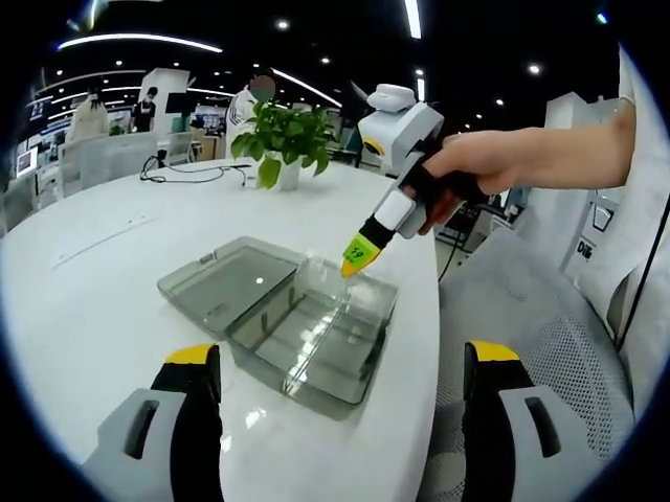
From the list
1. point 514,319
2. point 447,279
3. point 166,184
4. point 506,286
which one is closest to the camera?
point 514,319

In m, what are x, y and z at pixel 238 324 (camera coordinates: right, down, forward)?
(-0.086, 0.064, 0.164)

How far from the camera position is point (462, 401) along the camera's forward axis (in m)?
0.163

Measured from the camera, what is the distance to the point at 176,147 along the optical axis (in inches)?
77.64

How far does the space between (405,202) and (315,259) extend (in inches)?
5.68

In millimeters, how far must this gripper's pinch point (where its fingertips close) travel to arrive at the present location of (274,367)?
59

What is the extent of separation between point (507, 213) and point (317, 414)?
10.178 feet

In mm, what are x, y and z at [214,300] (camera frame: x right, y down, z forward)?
(-128, 52, 193)

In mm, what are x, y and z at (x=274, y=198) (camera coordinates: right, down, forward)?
(-187, -147, 602)

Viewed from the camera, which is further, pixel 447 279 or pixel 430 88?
pixel 430 88

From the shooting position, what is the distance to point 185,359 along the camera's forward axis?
0.068 meters

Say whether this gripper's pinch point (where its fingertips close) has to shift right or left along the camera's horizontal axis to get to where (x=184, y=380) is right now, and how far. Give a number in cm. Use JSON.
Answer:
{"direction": "left", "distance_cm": 6.2}

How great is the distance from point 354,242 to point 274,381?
144mm

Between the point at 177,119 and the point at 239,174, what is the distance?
306.7 cm

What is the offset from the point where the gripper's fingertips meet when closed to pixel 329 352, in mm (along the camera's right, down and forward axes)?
(-14, 46, 89)

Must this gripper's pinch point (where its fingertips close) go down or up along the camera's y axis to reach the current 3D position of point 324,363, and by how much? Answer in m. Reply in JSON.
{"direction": "down", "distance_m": 0.051}

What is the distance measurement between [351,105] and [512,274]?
200.9 cm

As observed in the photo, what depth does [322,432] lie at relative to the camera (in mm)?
129

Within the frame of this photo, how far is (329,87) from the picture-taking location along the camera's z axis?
13.987 feet

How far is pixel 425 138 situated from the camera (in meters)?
0.169

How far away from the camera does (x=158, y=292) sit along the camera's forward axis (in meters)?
0.202

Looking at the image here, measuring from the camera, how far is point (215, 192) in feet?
1.798

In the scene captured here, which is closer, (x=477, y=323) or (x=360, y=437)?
(x=360, y=437)

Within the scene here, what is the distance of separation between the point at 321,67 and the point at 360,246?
16.724 feet

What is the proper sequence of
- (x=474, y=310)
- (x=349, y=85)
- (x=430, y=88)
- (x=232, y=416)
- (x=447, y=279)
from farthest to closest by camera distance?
(x=430, y=88), (x=349, y=85), (x=447, y=279), (x=474, y=310), (x=232, y=416)

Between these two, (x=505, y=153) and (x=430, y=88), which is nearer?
(x=505, y=153)

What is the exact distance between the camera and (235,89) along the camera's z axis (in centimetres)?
375.6
